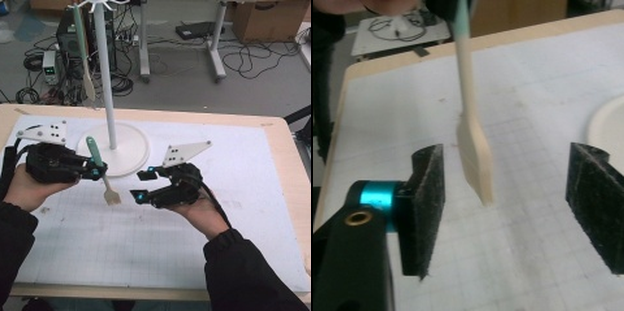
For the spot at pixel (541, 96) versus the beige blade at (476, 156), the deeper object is the spot at pixel (541, 96).
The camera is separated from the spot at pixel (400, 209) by 7.5 cm.
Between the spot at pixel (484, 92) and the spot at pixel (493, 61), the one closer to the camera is the spot at pixel (484, 92).
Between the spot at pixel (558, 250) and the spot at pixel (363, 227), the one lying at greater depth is the spot at pixel (558, 250).
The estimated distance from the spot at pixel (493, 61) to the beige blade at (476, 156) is 34.8 cm.
